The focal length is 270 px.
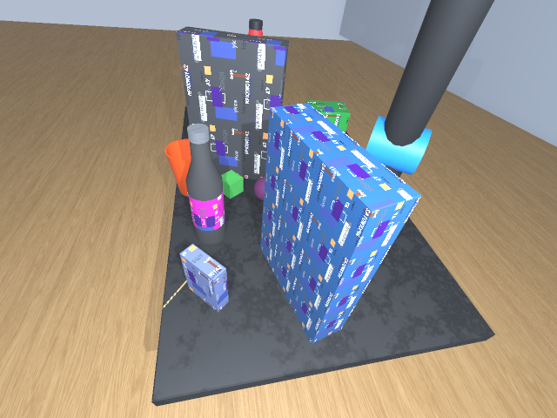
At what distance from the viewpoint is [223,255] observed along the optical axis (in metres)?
0.52

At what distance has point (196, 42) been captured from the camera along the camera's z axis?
49.3 cm

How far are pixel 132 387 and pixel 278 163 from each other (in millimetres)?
919

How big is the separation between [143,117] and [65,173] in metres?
0.76

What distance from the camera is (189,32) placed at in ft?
1.60

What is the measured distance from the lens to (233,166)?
0.67 metres

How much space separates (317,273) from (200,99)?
43.7cm

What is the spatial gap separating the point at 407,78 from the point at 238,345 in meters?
0.46

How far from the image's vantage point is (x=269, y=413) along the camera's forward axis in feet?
2.76

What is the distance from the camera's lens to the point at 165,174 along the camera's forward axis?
5.337 feet

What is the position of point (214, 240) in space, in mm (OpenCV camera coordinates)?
(-125, 62, 529)

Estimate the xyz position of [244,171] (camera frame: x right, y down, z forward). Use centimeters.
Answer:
(-8.3, -9.4, 67.7)

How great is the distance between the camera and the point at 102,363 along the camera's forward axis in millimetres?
896

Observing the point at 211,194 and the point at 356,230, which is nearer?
the point at 356,230

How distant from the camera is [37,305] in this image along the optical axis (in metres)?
1.01

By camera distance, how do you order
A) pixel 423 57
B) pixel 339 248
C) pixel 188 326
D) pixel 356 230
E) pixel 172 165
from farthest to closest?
pixel 172 165
pixel 188 326
pixel 423 57
pixel 339 248
pixel 356 230

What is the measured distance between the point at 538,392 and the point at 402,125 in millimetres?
1167

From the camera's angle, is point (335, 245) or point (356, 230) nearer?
point (356, 230)

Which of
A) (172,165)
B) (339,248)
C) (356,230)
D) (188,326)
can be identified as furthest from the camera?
(172,165)

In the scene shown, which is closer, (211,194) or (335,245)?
(335,245)

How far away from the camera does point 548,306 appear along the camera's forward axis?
3.949 ft

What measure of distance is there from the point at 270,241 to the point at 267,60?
0.33 metres

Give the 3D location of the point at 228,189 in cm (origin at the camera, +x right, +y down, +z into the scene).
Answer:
(-11.3, -4.4, 61.6)
